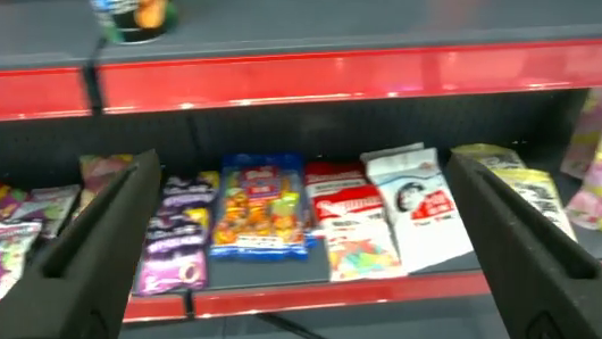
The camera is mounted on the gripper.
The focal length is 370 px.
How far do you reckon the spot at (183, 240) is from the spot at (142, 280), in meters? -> Around 0.092 m.
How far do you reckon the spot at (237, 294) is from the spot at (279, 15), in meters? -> Around 0.430 m.
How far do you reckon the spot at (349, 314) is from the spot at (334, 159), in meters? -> Around 0.431 m.
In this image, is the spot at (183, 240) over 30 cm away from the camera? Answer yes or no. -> Yes.
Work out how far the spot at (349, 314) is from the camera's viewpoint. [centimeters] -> Around 97.7 cm.
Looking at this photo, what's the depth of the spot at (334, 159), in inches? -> Around 32.5 in.
